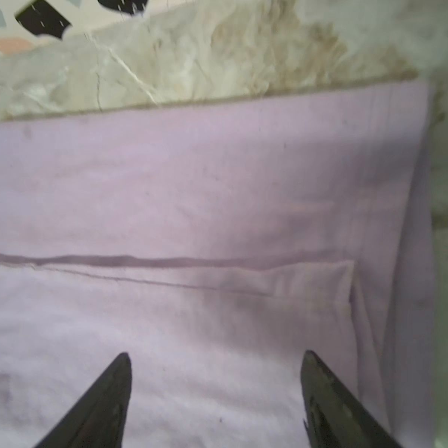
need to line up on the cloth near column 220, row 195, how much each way right: 4 millimeters and up: 35 millimeters
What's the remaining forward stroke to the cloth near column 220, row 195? about 75 millimeters
